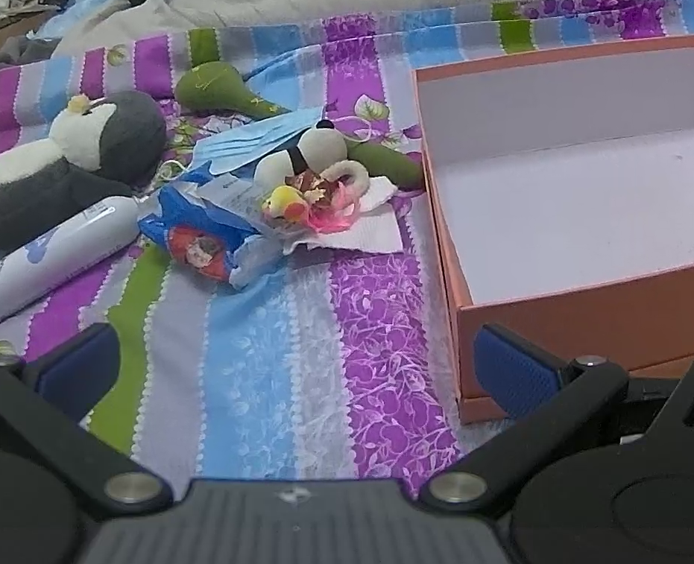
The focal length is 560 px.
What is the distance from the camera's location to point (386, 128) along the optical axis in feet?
2.144

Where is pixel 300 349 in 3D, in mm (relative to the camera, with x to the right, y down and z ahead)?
(-38, 57, 458)

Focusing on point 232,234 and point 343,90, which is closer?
point 232,234

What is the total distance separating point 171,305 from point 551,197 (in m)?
0.385

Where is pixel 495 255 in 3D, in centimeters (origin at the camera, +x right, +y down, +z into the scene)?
(13.3, -2.2, 48.4)

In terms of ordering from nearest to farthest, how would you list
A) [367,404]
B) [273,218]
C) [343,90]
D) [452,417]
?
[452,417], [367,404], [273,218], [343,90]

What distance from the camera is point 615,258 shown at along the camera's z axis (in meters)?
0.449

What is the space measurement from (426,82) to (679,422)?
0.494 m

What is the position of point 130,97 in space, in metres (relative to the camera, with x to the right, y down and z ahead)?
(-0.281, -0.236, 0.651)

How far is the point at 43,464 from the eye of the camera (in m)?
0.068

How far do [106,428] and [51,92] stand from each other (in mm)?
696

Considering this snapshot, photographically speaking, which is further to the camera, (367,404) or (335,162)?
(335,162)

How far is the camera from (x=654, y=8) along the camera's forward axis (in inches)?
26.74

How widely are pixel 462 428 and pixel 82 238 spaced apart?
443 mm

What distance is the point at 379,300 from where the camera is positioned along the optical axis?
0.451 metres

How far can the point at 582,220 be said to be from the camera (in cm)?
48.9

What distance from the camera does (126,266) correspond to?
585 millimetres

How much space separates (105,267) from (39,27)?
140.5 cm

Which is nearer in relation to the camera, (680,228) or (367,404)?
(367,404)

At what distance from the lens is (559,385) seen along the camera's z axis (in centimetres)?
10.4

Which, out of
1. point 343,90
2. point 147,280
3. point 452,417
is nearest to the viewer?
point 452,417

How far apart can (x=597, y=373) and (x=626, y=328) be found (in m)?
0.245

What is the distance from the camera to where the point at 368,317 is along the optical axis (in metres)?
0.446
